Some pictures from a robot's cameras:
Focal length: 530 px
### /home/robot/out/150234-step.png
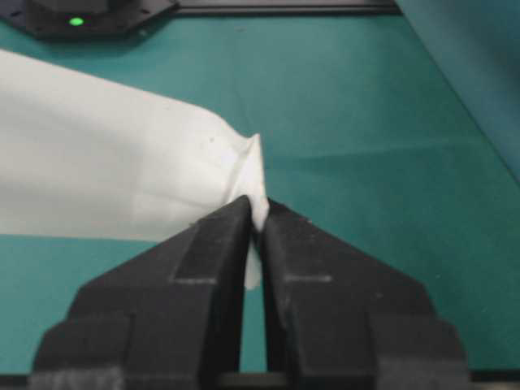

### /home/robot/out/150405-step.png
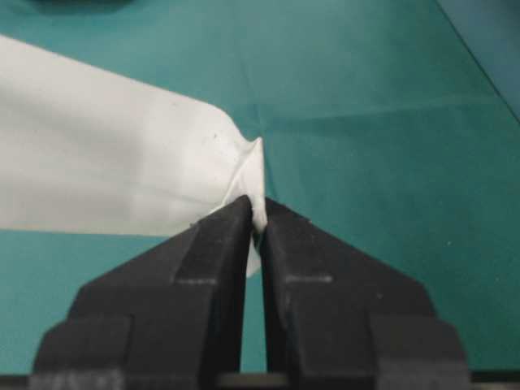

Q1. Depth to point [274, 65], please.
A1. 43.4 cm

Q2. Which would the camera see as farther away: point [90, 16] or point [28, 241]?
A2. point [90, 16]

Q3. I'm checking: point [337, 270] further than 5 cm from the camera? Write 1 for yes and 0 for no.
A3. 1

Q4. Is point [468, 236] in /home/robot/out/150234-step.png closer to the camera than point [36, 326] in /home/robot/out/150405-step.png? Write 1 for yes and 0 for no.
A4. 0

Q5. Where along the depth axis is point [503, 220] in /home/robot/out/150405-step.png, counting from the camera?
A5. 34.4 cm

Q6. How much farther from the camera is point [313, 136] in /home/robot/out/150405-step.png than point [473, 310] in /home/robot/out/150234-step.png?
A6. 5.5 cm

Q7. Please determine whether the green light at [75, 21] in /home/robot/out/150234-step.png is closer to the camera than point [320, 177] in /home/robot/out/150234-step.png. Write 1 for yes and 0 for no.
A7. 0

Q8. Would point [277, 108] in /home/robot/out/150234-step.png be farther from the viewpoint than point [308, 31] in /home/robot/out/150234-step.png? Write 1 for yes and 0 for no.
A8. 0

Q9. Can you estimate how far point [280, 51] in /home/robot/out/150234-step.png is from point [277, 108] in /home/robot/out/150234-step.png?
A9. 9.2 cm

